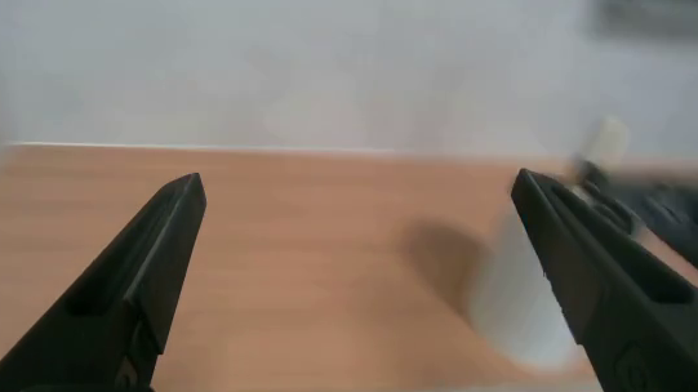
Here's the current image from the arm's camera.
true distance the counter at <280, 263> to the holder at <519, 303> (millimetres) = 338
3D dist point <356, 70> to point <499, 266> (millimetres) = 530
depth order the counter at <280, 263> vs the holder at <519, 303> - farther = counter
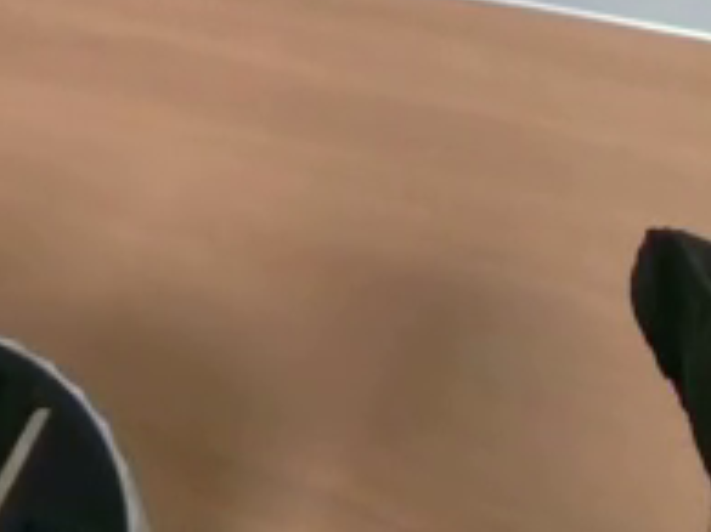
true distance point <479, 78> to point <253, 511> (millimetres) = 299
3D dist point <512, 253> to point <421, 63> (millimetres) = 148
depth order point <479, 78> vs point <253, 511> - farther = point <479, 78>
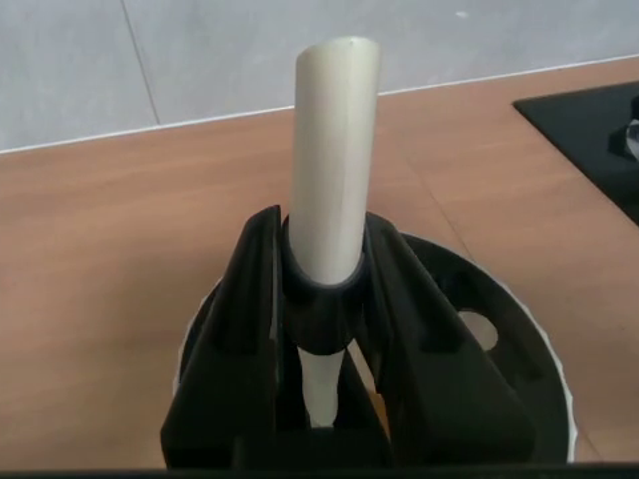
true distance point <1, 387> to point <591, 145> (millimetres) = 710
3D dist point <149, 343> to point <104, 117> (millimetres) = 368
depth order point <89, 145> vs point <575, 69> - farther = point <575, 69>
